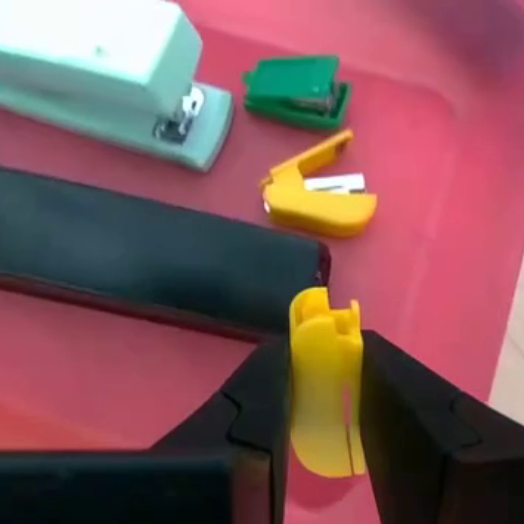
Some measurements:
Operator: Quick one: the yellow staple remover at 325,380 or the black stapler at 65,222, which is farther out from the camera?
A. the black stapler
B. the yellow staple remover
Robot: A.
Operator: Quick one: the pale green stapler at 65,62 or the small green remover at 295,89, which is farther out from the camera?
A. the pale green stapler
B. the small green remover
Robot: B.
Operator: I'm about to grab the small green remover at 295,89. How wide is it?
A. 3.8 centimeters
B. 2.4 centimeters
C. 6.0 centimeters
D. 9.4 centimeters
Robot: B.
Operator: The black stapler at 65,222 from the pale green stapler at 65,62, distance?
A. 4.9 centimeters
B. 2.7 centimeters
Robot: A.
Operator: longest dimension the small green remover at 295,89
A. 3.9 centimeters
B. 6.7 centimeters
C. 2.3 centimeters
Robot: A.
